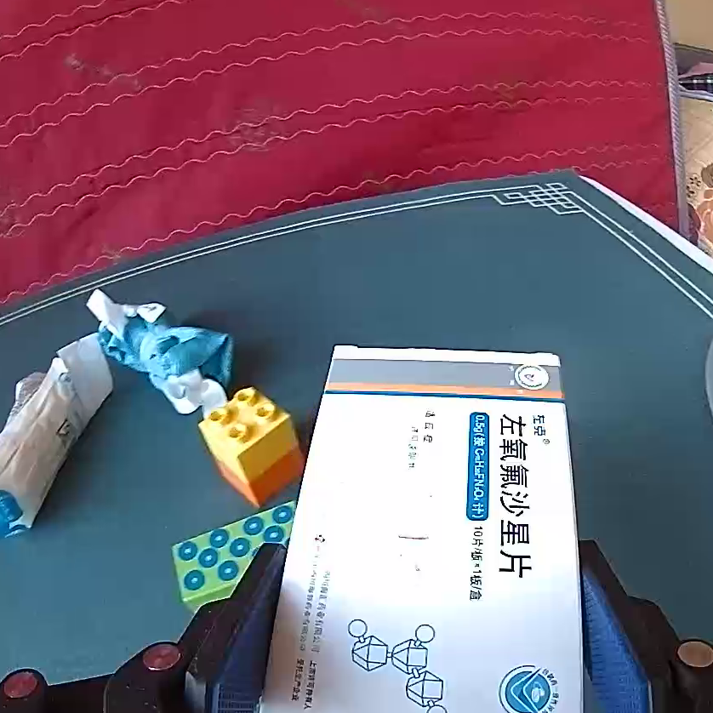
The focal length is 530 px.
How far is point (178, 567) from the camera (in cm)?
19.4
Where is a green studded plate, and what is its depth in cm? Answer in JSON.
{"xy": [225, 561], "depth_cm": 19.7}
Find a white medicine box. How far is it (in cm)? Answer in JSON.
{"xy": [438, 540], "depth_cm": 10.7}
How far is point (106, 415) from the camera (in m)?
0.281
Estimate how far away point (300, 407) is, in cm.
28.1
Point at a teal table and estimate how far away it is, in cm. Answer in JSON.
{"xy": [447, 259], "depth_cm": 38.5}
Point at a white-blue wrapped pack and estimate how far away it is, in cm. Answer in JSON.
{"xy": [30, 447], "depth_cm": 21.6}
